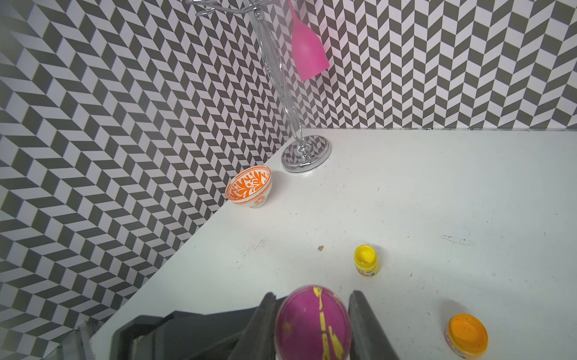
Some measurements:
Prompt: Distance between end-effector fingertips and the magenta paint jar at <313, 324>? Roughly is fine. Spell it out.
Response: Two centimetres.

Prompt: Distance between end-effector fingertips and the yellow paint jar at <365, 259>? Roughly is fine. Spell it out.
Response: Twenty-two centimetres.

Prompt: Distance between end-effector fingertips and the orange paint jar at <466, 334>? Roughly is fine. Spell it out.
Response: Twenty-one centimetres.

